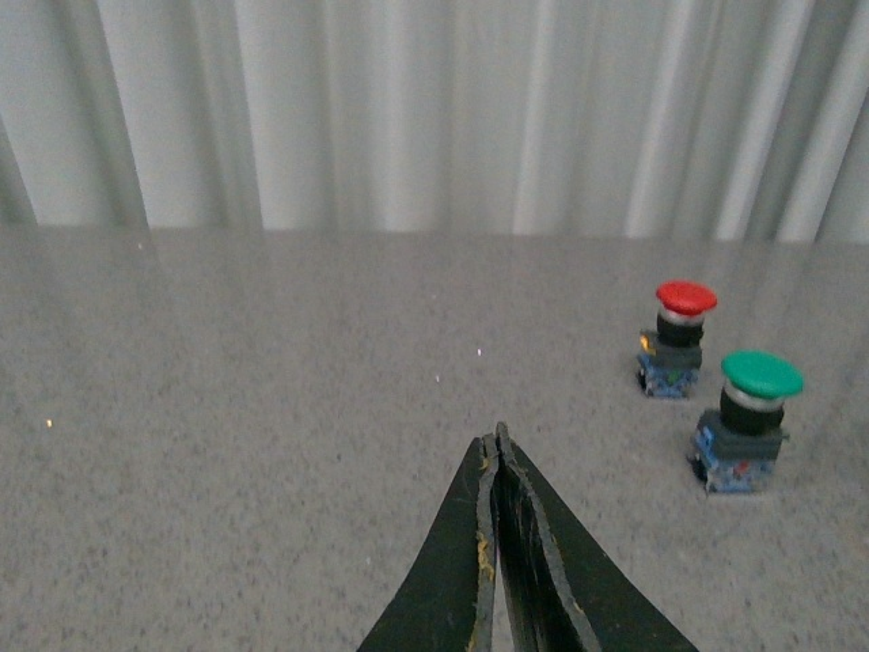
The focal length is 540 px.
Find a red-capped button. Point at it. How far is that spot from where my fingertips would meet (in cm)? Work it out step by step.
Where the fingertips would meet: at (481, 448), depth ≈ 10.2 cm
Red-capped button: at (683, 298), depth ≈ 34.9 cm
Forward = object depth - fingertip depth = 34.9 - 10.2 = 24.7 cm
Right of the fingertips ≈ 15.3 cm
Down from the fingertips ≈ -4.5 cm
Distance = √(forward² + right² + down²) = √(24.7² + 15.3² + (-4.5)²) = 29.4 cm
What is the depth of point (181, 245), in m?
0.638
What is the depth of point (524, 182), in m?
0.652
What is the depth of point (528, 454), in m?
0.328
